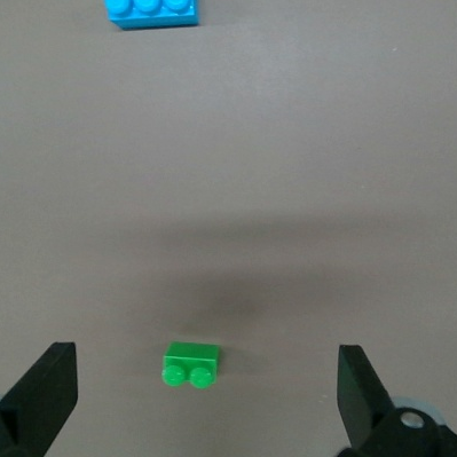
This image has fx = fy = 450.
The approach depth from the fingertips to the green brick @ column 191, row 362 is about 35.1 cm.
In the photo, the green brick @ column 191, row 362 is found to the left of the gripper.
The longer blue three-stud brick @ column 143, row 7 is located 40.3 cm from the end effector's fingertips.
